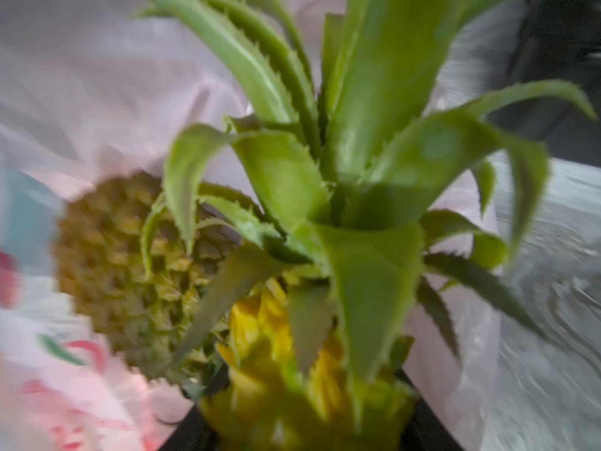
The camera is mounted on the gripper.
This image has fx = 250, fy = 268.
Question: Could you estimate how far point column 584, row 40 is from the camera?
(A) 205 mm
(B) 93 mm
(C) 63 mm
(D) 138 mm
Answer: D

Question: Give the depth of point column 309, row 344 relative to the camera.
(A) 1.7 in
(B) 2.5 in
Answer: B

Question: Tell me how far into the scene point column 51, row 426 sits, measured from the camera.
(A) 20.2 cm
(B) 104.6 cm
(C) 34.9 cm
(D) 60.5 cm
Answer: A

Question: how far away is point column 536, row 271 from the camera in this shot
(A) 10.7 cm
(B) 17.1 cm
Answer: B

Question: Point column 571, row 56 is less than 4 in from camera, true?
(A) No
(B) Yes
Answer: A

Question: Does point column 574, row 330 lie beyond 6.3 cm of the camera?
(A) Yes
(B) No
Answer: A

